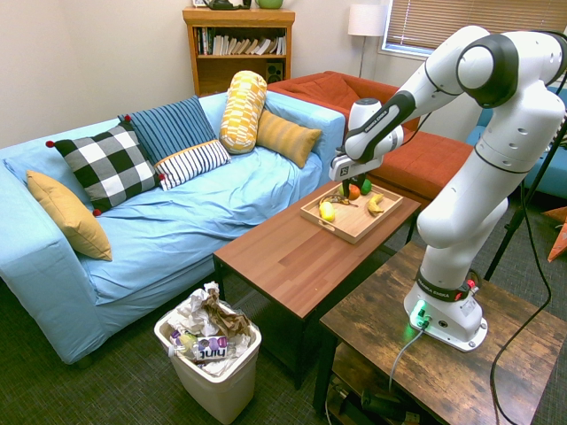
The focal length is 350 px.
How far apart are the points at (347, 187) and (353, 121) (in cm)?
24.3
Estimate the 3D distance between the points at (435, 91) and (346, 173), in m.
0.413
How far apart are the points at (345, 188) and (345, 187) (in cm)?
0.5
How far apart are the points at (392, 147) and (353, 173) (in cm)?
19.1
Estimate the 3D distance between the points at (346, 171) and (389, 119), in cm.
30.5
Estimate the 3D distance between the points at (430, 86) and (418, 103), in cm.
4.1
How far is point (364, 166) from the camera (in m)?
1.151
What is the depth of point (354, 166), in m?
1.129
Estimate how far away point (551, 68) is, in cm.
61.3
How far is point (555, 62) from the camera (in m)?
0.610
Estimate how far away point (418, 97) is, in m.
0.782
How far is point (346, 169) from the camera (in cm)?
111.7
